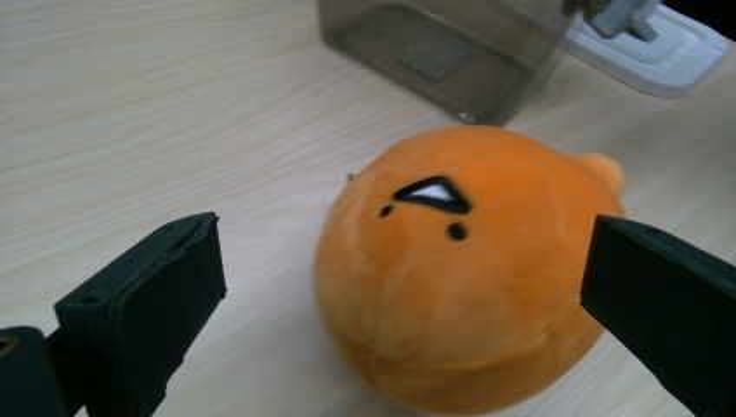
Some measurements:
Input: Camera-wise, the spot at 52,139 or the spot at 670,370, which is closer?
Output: The spot at 670,370.
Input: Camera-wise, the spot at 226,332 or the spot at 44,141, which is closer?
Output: The spot at 226,332.
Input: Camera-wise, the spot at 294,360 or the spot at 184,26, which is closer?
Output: The spot at 294,360.
